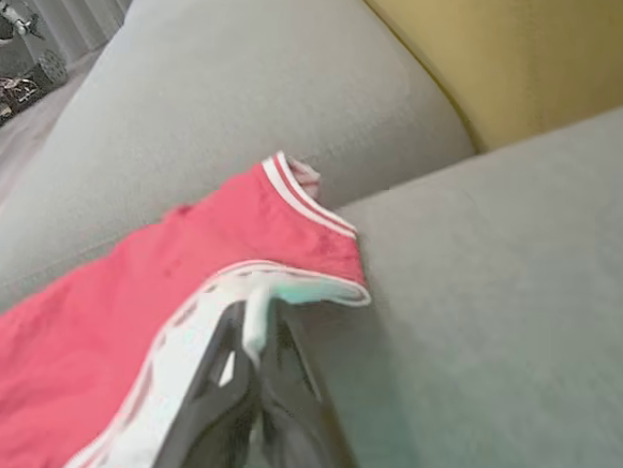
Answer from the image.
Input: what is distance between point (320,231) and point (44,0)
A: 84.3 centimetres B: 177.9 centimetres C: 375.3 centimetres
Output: C: 375.3 centimetres
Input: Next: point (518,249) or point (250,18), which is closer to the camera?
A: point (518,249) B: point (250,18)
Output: A: point (518,249)
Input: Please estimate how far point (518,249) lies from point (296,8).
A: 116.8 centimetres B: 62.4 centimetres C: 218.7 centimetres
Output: B: 62.4 centimetres
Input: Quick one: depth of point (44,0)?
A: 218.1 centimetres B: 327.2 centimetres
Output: B: 327.2 centimetres
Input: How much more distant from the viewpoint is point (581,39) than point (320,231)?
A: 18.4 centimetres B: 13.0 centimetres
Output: B: 13.0 centimetres
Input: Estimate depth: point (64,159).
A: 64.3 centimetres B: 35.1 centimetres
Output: A: 64.3 centimetres
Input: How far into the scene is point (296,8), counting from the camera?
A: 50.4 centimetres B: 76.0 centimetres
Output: B: 76.0 centimetres
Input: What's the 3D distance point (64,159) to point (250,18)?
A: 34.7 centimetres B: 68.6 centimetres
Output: A: 34.7 centimetres
